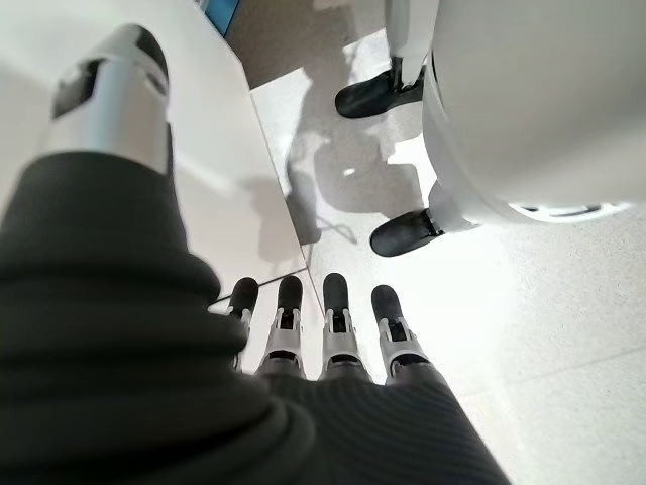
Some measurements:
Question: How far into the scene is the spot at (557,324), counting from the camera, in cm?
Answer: Approximately 53 cm

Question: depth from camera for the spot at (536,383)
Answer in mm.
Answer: Approximately 531 mm

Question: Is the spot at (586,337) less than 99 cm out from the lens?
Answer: Yes

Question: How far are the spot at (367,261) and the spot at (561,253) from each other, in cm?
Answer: Approximately 34 cm

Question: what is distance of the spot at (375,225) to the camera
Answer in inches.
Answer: Approximately 24 in

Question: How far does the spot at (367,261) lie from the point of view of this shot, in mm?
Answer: Approximately 604 mm

